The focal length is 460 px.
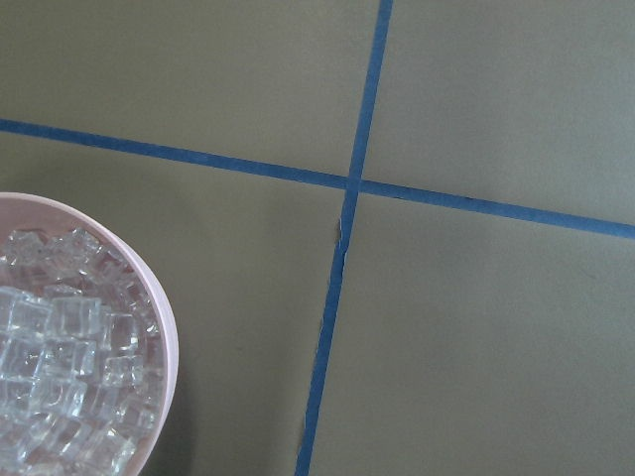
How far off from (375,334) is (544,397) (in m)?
0.13

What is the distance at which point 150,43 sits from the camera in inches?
14.61

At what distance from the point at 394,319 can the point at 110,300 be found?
0.20 m

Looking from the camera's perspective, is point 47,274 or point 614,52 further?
point 614,52

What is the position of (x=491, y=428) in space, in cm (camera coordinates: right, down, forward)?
(12.8, 14.3, 33.9)

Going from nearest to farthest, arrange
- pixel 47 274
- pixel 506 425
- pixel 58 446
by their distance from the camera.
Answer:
pixel 58 446, pixel 47 274, pixel 506 425

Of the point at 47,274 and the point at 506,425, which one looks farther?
the point at 506,425

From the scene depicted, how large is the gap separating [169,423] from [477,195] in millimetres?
292

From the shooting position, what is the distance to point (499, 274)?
34.7 cm

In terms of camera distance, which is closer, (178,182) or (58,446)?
(58,446)

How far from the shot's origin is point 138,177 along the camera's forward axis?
363 millimetres

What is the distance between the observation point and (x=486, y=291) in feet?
1.14

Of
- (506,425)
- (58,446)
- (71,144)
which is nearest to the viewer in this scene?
(58,446)

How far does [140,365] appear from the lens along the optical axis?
0.30m

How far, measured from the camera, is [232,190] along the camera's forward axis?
359 millimetres

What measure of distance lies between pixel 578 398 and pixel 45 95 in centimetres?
47.7

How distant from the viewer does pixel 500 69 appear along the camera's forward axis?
0.36 meters

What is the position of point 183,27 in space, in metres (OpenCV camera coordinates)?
(-0.110, -0.170, 0.371)

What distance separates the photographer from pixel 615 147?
0.35 meters

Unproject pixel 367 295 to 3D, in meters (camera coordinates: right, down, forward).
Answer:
(0.037, 0.045, 0.349)

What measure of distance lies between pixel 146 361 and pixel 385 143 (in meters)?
0.23

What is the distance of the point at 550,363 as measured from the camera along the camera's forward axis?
341 mm

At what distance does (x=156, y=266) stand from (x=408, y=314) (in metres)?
0.20
